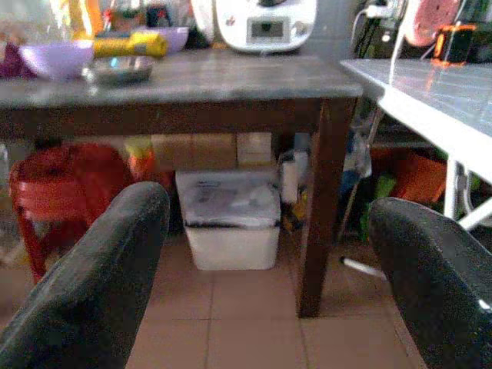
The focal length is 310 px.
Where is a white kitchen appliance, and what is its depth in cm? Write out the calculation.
Pixel: (254, 26)
Edge pixels: (219, 26), (313, 26)
Size in pixels = 313 − 219 = 94 px
True size ≈ 26.4 cm
Depth = focal length × true size / size in pixels = 310 × 26.4 / 94 = 87.1 cm
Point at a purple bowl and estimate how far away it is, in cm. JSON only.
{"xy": [174, 34], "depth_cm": 95.5}
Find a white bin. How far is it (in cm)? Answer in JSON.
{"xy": [219, 247], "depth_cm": 104.2}
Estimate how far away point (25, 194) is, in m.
0.813
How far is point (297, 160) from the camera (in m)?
1.136
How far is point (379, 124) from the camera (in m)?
1.039
